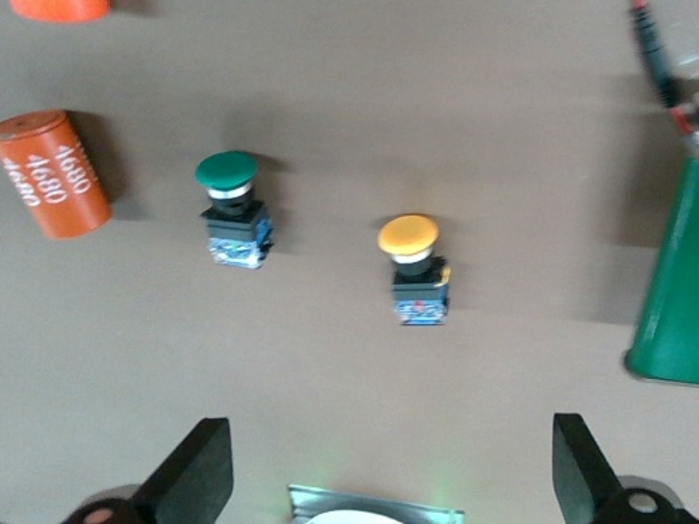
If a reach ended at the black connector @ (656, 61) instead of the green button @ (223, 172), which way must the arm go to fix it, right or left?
left

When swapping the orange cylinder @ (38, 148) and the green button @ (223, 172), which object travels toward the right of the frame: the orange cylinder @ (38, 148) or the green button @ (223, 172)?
the orange cylinder

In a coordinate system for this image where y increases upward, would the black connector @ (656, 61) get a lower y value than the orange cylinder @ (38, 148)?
no

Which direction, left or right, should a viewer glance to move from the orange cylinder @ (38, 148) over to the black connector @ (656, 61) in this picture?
right

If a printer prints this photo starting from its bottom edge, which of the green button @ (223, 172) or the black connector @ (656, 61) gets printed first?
the green button

